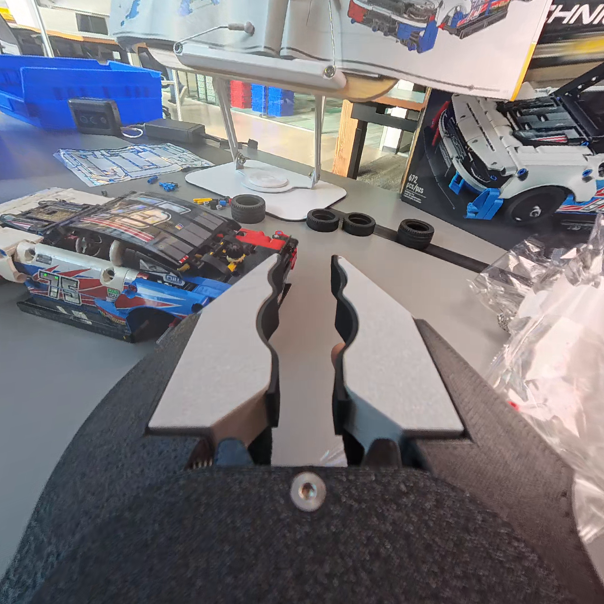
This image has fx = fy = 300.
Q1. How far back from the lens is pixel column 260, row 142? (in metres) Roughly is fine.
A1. Approx. 3.26 metres

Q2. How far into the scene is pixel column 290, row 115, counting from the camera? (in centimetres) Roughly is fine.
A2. Approx. 469 centimetres

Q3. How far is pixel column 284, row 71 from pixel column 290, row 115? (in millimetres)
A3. Approx. 5213 millimetres

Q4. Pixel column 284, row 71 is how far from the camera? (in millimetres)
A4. Approx. 315 millimetres

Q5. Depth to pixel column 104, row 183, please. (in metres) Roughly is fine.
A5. Approx. 0.42 metres

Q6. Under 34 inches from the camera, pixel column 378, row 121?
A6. No

